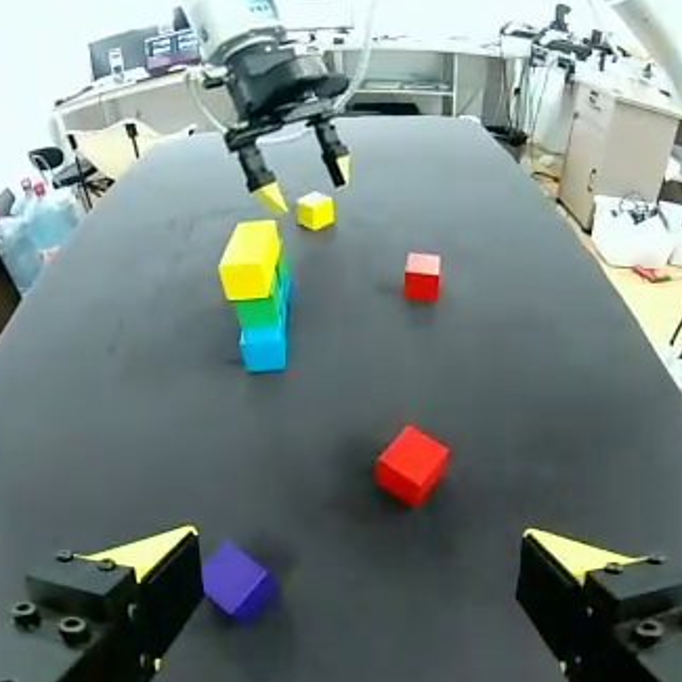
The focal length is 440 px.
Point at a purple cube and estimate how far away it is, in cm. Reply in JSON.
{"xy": [238, 584], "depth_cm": 20.2}
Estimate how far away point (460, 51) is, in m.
2.034
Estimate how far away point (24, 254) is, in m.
1.598
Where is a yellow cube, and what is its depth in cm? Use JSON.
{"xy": [246, 269], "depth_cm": 28.5}
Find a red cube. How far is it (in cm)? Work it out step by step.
Location: (410, 469)
Edge pixels: (391, 495), (430, 437)
Apparent span = sqrt((430 - 391)^2 + (495 - 437)^2) = 70 px
Actual span ≈ 4.2 cm
Distance = focal length * actual span / apparent span = 440 * 4.2 / 70 = 26.4 cm
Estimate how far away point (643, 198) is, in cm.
176.3
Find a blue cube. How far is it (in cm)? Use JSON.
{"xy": [261, 343], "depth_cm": 31.8}
